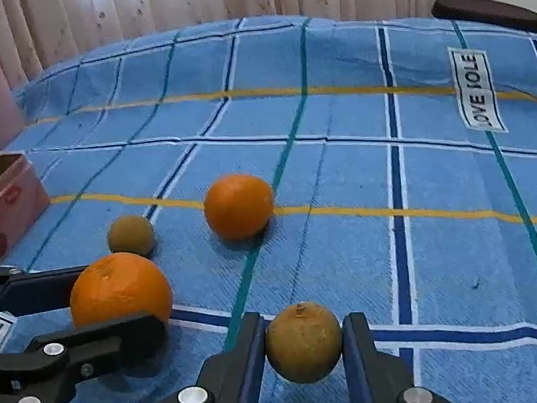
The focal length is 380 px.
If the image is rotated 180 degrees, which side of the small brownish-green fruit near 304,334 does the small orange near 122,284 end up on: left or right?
Right
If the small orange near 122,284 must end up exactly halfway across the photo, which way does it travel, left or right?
Right
